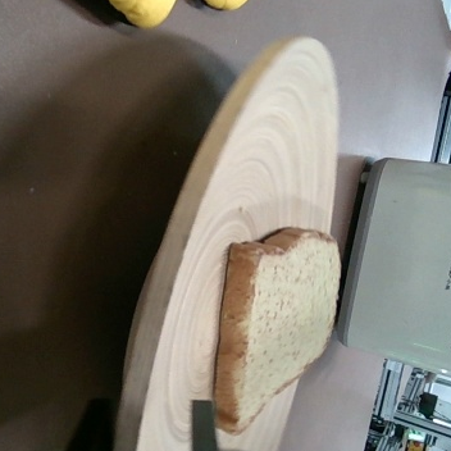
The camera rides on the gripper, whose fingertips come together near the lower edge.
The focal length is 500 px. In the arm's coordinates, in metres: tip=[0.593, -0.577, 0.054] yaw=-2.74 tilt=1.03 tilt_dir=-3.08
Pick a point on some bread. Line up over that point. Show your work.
Bread: pixel (278, 305)
Going straight down, the gripper lands at: (38, 396)
Offset right in the image ≈ 0.121 m
Offset up in the image ≈ 0.000 m
Image right, in the arm's axes = (cos(yaw), sin(yaw)) = (cos(-2.74), sin(-2.74)) = (-0.920, -0.391)
Image up, in the arm's axes = (-sin(yaw), cos(yaw)) = (0.391, -0.920)
Move = offset right × image right + offset up × image up = 0.121 × (-0.920, -0.391) + 0.000 × (0.391, -0.920) = (-0.111, -0.047) m
Goal = tip + move = (0.593, -0.577) + (-0.111, -0.047) = (0.482, -0.624) m
Length of the move = √((-0.111)² + (-0.047)²) = 0.121 m
Lined up already (within 0.02 m)? 0.121 ≥ 0.02, so no
